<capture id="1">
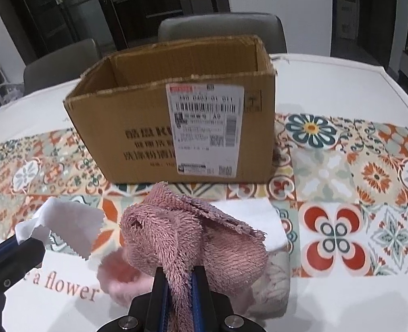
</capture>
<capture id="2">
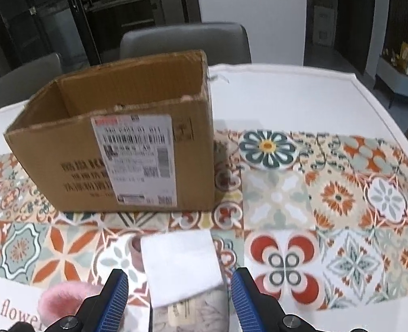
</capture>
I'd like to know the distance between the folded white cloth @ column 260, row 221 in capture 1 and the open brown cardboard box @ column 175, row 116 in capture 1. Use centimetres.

13.7 centimeters

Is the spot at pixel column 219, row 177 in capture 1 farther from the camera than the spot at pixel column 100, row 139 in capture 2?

Yes

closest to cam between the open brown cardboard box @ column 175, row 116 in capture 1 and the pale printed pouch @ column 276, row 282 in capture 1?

The pale printed pouch

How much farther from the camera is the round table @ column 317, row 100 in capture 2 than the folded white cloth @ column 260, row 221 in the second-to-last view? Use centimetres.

23.9 centimeters

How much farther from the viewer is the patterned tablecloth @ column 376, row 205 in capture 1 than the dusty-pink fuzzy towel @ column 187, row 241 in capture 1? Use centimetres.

15.4 centimeters

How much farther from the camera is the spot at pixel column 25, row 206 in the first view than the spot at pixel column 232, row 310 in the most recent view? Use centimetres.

14.0 centimeters

